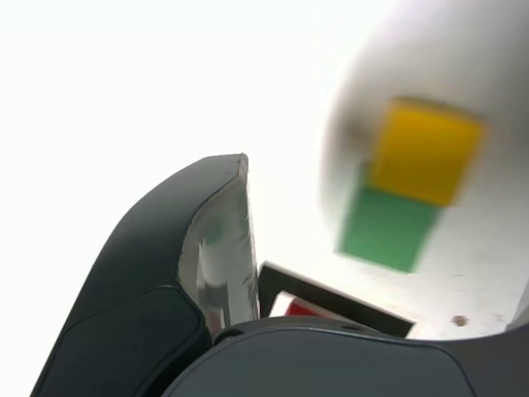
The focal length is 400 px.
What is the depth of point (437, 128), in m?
0.181
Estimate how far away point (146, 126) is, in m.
0.263
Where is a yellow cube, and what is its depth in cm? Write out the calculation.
Pixel: (429, 142)
Edge pixels: (380, 138), (468, 165)
Span in pixels = sqrt((468 - 380)^2 + (165 - 138)^2) = 92 px
True span ≈ 4.1 cm
Depth = focal length * true span / span in pixels = 400 * 4.1 / 92 = 17.8 cm
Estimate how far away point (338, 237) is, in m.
0.253
